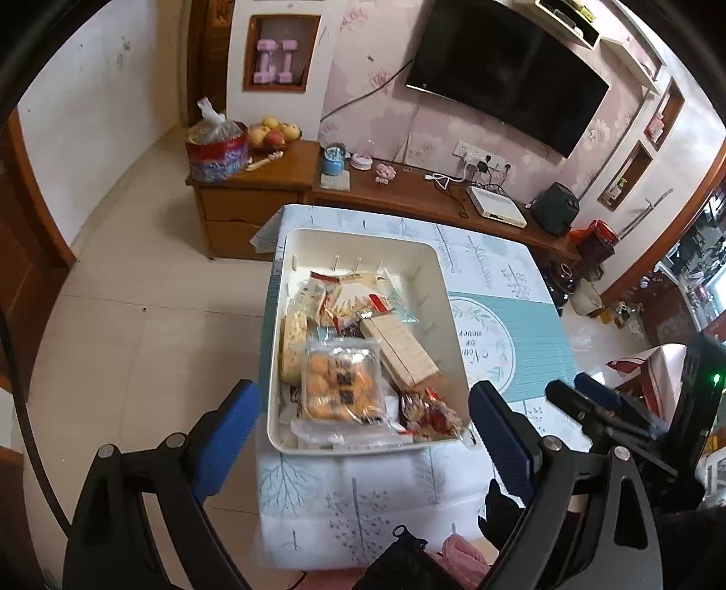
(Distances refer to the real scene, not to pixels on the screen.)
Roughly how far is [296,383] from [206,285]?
3.427 feet

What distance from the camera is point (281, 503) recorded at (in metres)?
0.27

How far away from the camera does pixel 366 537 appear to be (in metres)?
0.27

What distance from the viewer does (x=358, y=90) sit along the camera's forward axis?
1.01m

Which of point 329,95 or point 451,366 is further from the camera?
point 329,95

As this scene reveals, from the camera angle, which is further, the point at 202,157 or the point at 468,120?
the point at 468,120

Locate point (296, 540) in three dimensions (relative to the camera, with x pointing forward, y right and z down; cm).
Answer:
(24.7, -7.8, 28.5)

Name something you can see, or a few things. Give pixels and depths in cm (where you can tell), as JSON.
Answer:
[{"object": "tan cracker box", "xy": [403, 349], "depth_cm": 33.8}, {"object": "white tray", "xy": [442, 272]}]

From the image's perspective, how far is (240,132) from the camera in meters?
0.77

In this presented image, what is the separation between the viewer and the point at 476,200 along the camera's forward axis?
130.0 cm

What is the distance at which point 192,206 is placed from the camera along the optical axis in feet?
4.50

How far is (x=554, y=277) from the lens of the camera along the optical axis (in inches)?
53.28

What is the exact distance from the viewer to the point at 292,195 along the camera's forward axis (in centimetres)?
94.6

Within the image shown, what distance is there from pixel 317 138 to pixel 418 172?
0.57 metres

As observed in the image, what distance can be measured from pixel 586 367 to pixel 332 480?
1.97m

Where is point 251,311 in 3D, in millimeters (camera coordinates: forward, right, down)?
(1116, -462, 14)

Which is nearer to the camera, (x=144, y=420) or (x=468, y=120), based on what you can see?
(x=144, y=420)
